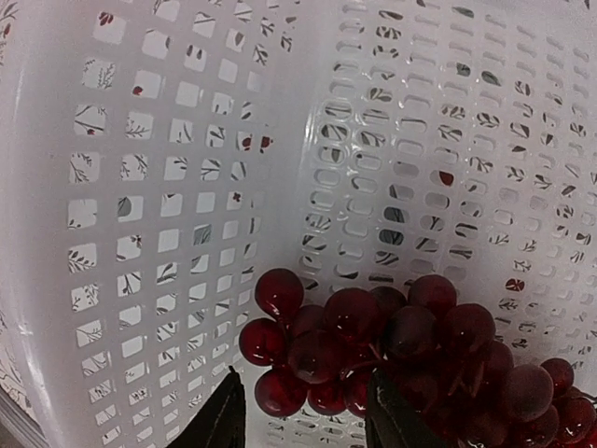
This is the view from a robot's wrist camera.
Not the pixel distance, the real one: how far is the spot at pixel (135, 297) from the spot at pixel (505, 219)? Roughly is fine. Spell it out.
Fourteen centimetres.

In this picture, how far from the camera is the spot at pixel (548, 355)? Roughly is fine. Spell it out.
Twelve centimetres.

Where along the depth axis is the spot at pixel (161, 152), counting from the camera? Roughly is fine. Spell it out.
Seven centimetres.

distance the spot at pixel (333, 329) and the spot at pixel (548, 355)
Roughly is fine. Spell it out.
Thirteen centimetres.

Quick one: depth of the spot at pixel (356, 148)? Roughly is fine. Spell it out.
Thirteen centimetres.

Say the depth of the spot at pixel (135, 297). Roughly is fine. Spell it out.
Eight centimetres.

